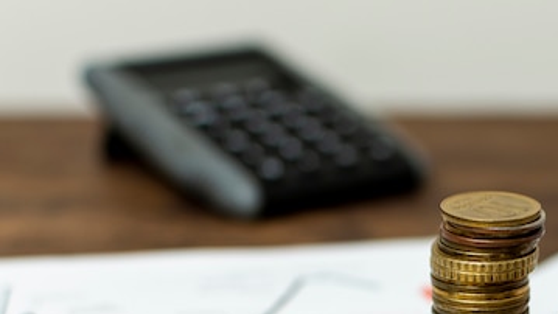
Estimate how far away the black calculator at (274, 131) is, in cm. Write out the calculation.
Opposite edges: (84, 71), (422, 180)
Physical size ≈ 9.6 cm
Size in pixels = √((422 − 84)² + (180 − 71)²) = 355 px
Focal length ≈ 2360 px
Distance = focal length × physical size ÷ size in pixels = 2360 × 9.6 ÷ 355 = 63.8 cm
